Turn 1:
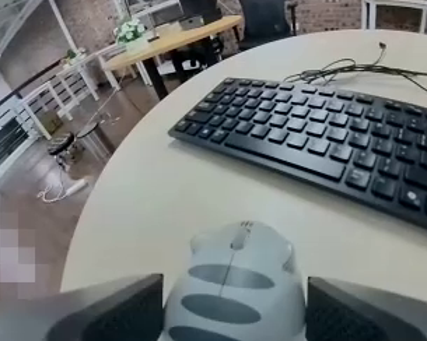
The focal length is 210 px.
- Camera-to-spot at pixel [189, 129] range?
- 238 mm.
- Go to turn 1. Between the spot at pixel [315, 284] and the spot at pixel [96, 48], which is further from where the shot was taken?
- The spot at pixel [96, 48].
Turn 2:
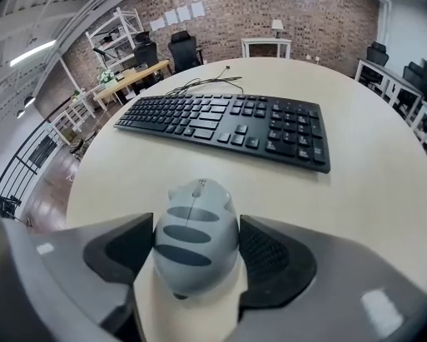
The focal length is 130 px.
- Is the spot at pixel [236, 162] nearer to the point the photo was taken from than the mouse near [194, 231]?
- No.
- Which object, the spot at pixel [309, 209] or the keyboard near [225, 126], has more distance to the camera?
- The keyboard near [225, 126].
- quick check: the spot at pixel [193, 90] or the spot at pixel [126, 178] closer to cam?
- The spot at pixel [126, 178].
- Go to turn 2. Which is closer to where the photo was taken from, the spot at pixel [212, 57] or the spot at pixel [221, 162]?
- The spot at pixel [221, 162].
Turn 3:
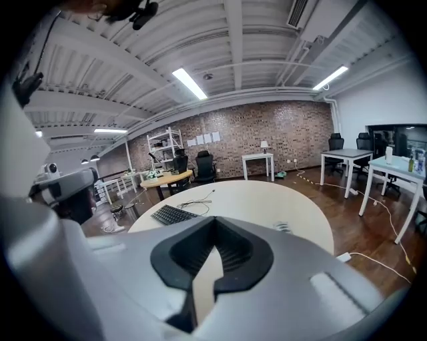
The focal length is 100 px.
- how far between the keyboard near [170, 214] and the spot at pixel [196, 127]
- 3191 mm.
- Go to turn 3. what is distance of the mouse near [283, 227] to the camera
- 310 mm.
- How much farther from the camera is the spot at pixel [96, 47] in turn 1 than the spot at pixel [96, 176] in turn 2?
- 3465 mm.
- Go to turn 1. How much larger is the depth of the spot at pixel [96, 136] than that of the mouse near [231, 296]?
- 1729 mm.
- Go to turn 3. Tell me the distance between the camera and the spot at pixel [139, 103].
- 2318 mm.
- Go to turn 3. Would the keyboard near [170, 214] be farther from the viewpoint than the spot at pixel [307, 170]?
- No.
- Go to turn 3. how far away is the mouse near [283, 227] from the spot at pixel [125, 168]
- 6178 mm.
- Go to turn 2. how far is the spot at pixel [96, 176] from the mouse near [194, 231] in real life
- 240 mm.
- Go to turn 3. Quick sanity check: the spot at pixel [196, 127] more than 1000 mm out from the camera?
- Yes.
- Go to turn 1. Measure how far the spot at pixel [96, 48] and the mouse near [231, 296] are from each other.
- 4981 mm.
